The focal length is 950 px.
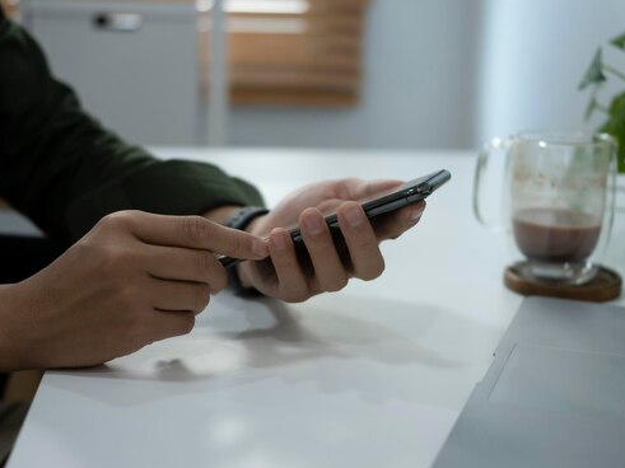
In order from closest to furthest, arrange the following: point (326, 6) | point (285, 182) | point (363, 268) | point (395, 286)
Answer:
point (363, 268)
point (395, 286)
point (285, 182)
point (326, 6)

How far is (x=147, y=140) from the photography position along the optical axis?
279cm

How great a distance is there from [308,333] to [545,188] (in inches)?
10.7

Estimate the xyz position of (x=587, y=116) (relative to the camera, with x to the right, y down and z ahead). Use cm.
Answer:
(32, -14, 109)

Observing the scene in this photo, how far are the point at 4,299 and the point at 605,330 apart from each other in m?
0.44

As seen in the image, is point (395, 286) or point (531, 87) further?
point (531, 87)

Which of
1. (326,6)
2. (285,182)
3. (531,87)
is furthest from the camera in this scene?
(326,6)

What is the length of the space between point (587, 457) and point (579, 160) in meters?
0.39

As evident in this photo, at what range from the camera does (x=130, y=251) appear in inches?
25.3

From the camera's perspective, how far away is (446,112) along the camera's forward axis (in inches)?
128

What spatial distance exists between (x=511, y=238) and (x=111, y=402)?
48 cm

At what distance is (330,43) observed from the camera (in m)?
3.19

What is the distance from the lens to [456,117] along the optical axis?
3244mm

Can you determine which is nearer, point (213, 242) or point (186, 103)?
point (213, 242)

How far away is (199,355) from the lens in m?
0.67

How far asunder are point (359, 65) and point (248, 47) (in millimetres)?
386

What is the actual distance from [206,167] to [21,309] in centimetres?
35

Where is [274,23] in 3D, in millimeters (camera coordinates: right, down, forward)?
(-130, -715, 3233)

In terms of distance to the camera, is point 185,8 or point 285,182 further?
point 185,8

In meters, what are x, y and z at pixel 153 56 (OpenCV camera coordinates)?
(-0.45, -0.50, 2.71)

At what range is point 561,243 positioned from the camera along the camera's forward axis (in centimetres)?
83

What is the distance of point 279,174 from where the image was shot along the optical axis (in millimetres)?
1303

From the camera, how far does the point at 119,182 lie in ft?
3.17
